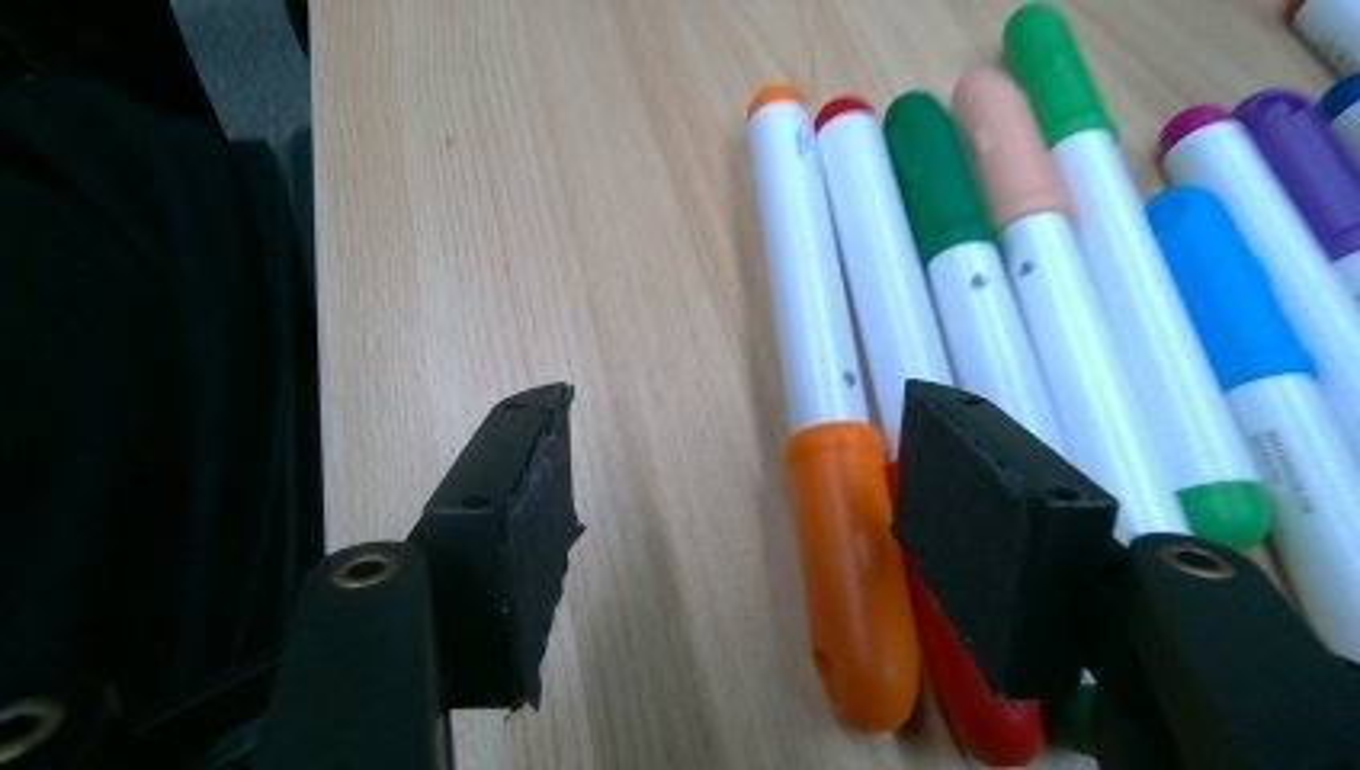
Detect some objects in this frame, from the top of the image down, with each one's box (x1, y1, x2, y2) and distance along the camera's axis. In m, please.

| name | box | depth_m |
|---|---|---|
| green marker | [1004, 3, 1270, 549] | 0.117 |
| black fabric | [0, 77, 321, 722] | 0.149 |
| orange marker | [747, 83, 921, 732] | 0.107 |
| purple marker | [1235, 90, 1360, 302] | 0.146 |
| green marker | [885, 93, 1065, 452] | 0.128 |
| red marker | [815, 96, 1042, 767] | 0.139 |
| magenta marker | [1161, 106, 1360, 456] | 0.153 |
| blue marker | [1148, 186, 1360, 661] | 0.124 |

